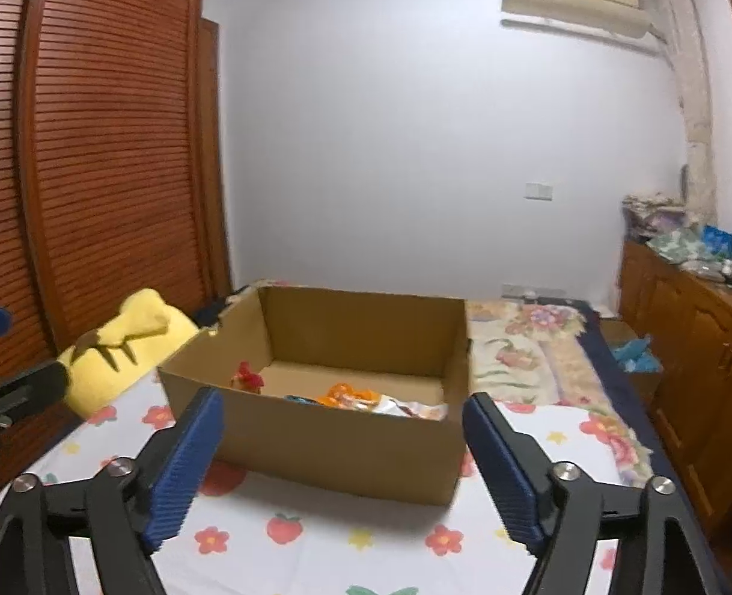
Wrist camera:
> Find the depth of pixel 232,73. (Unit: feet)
roughly 6.5 feet
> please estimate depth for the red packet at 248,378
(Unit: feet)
roughly 1.2 feet
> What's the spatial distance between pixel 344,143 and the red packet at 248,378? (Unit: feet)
roughly 6.3 feet
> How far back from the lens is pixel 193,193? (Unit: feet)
roughly 4.0 feet
